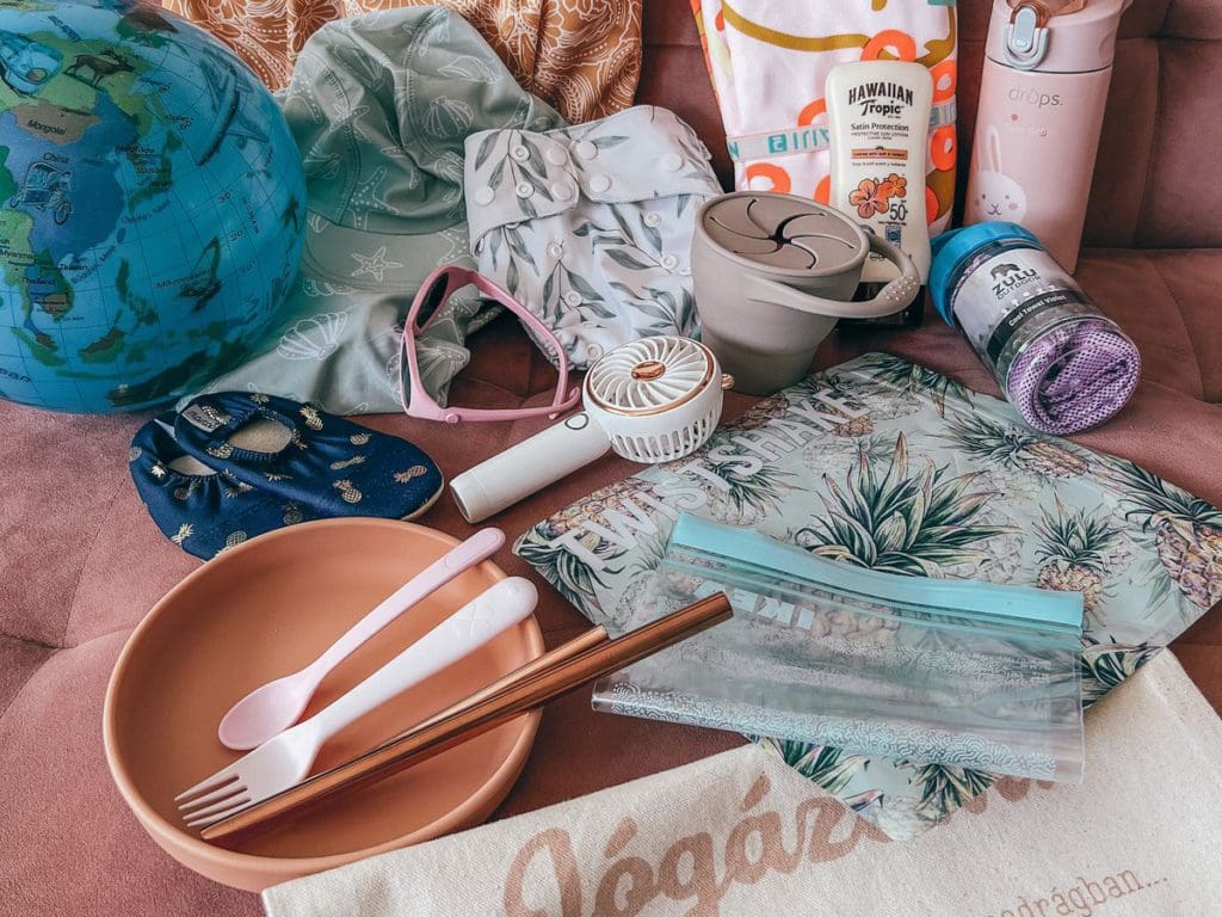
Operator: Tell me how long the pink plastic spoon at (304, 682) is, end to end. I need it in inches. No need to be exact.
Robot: 5 inches.
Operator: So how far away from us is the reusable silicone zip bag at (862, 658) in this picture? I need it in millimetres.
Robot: 578 millimetres.
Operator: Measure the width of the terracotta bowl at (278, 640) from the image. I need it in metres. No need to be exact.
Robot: 0.17 metres.
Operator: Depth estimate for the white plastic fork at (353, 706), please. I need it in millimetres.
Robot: 559 millimetres.
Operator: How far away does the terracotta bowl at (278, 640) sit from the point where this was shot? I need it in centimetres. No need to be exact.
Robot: 61 centimetres.
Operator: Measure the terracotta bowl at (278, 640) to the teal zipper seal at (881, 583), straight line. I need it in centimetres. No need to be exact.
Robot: 25 centimetres.
